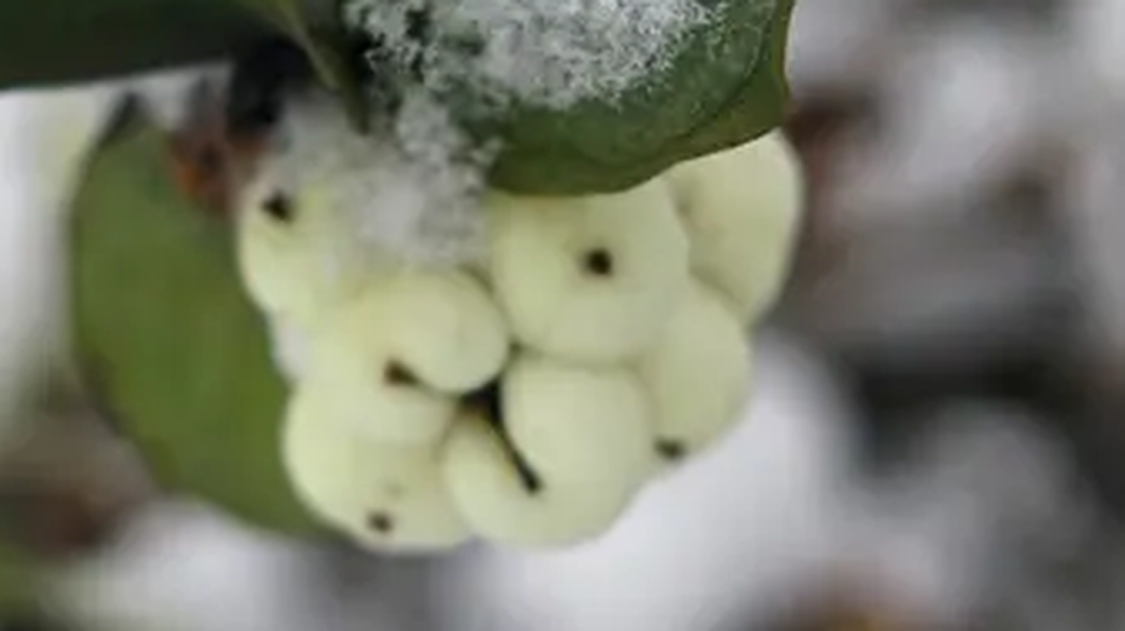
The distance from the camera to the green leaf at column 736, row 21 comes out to 13.8 centimeters.
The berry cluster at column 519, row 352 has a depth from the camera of 15.8 centimeters.
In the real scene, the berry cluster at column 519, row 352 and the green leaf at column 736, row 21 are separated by 2.5 centimeters, point to point.
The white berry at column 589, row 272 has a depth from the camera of 15.3 centimeters.
